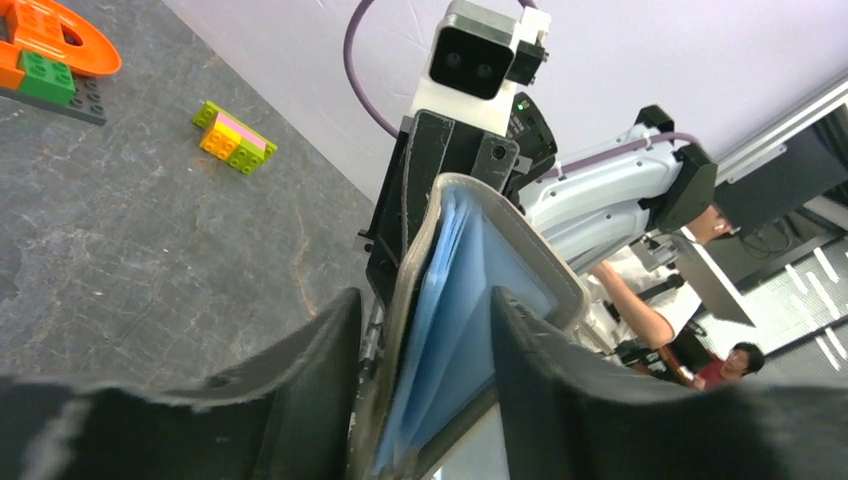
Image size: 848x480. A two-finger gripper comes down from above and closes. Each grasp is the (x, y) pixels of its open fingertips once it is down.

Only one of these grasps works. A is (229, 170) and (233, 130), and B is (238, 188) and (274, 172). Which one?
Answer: A

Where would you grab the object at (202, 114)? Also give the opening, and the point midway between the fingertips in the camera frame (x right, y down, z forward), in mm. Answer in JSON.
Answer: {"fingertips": [[199, 131], [267, 166]], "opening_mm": 90, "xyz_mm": [-240, -112, 527]}

